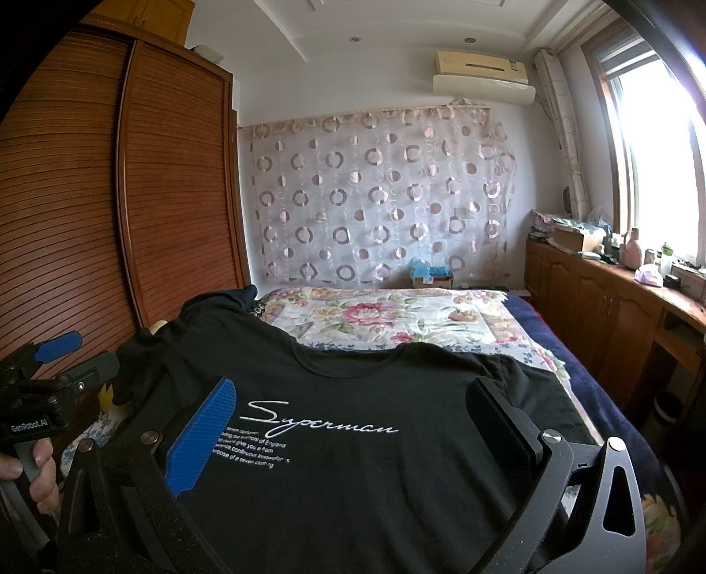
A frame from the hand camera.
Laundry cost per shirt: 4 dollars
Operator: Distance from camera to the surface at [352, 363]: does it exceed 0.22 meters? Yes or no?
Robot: yes
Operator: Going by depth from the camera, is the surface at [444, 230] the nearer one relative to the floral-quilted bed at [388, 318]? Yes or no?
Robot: no
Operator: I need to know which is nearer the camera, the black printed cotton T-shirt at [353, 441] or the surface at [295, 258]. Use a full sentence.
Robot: Of the black printed cotton T-shirt at [353, 441] and the surface at [295, 258], the one in front from the camera's view is the black printed cotton T-shirt at [353, 441].
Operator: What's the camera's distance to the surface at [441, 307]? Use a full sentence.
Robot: From the lens, the surface at [441, 307] is about 1.31 meters away.
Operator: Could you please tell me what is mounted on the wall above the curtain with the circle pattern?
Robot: An air conditioner is mounted on the wall above the curtain.
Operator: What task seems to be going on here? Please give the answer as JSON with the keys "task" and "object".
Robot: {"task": "handling or folding clothing", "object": "black T-shirt"}
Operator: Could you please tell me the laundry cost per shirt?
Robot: The laundry cost per shirt is 4 dollars.
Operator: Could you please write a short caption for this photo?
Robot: A gripper's view of a bedroom with wooden furniture and a patterned curtain.
